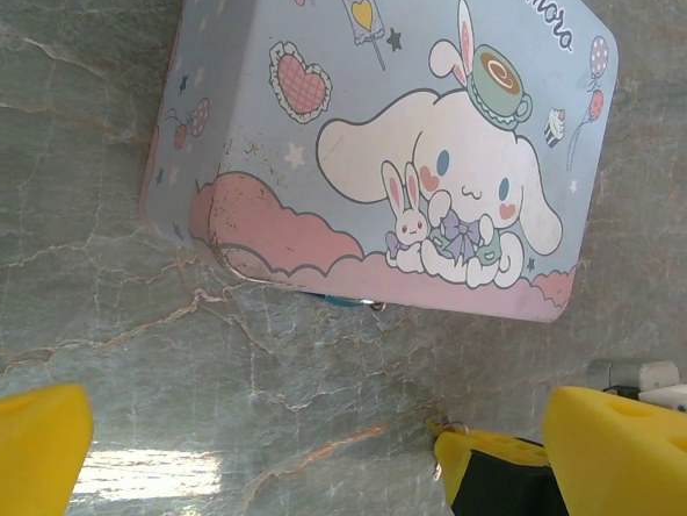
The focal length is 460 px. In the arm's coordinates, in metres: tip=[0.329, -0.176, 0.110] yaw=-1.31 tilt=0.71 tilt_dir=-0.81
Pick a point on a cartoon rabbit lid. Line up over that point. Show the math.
Cartoon rabbit lid: pixel (389, 143)
Going straight down, the gripper lands at: (159, 304)
Gap right in the image ≈ 0.044 m
Gap up in the image ≈ 0.057 m
Image right, in the arm's axes = (cos(yaw), sin(yaw)) = (cos(-1.31), sin(-1.31)) = (0.258, -0.966)
Image up, in the arm's axes = (-sin(yaw), cos(yaw)) = (0.966, 0.258)
Move = gap right · image right + gap up · image up = 0.044 · (0.258, -0.966) + 0.057 · (0.966, 0.258) = (0.066, -0.028) m
Goal = tip + move = (0.329, -0.176) + (0.066, -0.028) = (0.395, -0.204) m
Distance to move = √(0.066² + (-0.028)²) = 0.072 m
Already lined up (within 0.02 m)? 0.072 ≥ 0.02, so no
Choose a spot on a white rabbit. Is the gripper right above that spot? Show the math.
White rabbit: pixel (479, 170)
Going straight down, the gripper lands at: (159, 304)
Gap right in the image ≈ 0.086 m
Gap up in the image ≈ 0.048 m
Image right, in the arm's axes = (cos(yaw), sin(yaw)) = (cos(-1.31), sin(-1.31)) = (0.258, -0.966)
Image up, in the arm's axes = (-sin(yaw), cos(yaw)) = (0.966, 0.258)
Move = gap right · image right + gap up · image up = 0.086 · (0.258, -0.966) + 0.048 · (0.966, 0.258) = (0.069, -0.071) m
Goal = tip + move = (0.329, -0.176) + (0.069, -0.071) = (0.398, -0.247) m
Distance to move = √(0.069² + (-0.071)²) = 0.099 m
Lined up (within 0.02 m)? 0.099 ≥ 0.02, so no
